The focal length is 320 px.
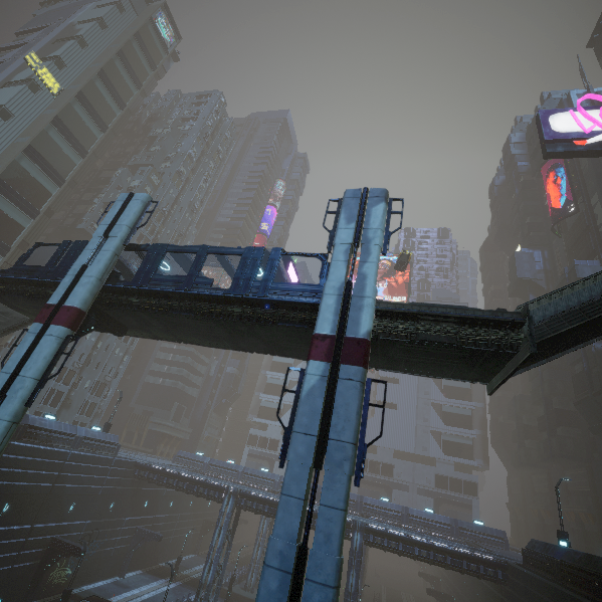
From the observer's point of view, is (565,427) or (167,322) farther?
(565,427)

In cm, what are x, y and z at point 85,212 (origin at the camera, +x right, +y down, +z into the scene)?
(-3692, -1508, 5549)

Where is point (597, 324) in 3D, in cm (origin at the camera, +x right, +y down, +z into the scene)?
(1215, 97, 1316)

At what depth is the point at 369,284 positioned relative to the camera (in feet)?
42.4

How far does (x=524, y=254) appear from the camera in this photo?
59.3 meters

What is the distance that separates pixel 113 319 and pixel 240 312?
886cm

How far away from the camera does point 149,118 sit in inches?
2802

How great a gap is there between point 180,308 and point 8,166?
1557 inches

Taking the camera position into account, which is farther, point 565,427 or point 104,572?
point 565,427

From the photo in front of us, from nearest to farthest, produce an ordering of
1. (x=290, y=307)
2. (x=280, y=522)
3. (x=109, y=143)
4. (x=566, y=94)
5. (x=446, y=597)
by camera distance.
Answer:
(x=280, y=522)
(x=290, y=307)
(x=446, y=597)
(x=109, y=143)
(x=566, y=94)

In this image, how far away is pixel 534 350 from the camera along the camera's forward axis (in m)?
11.1

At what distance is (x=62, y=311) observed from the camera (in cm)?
1576

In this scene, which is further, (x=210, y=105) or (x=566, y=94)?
(x=210, y=105)

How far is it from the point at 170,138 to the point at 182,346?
44.4 meters

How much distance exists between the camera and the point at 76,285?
16.5 m

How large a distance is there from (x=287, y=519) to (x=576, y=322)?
1251cm

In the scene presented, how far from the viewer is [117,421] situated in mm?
65275

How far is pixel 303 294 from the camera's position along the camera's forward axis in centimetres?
1489

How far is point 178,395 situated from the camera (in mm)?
69031

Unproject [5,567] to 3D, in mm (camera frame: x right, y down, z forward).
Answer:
(-23830, 21502, 25549)

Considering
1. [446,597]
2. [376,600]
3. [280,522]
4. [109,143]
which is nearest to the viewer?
[280,522]

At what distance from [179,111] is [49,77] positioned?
3147 cm

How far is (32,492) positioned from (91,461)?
5558 mm
